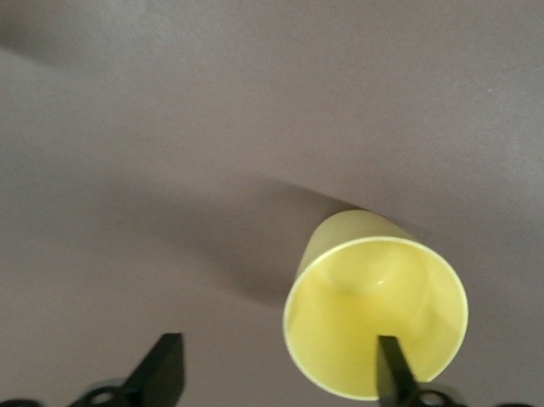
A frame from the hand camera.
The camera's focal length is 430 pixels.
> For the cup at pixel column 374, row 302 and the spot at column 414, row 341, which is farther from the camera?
The farther one is the cup at pixel column 374, row 302.
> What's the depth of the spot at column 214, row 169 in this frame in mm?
It's about 248 millimeters away.
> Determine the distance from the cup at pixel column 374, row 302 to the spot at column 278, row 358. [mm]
It's about 76 millimeters.
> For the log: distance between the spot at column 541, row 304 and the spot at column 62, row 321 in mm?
I get 304 millimeters.
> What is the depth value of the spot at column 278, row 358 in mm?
Approximately 276 millimeters.
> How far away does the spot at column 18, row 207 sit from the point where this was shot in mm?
About 264 millimeters from the camera.
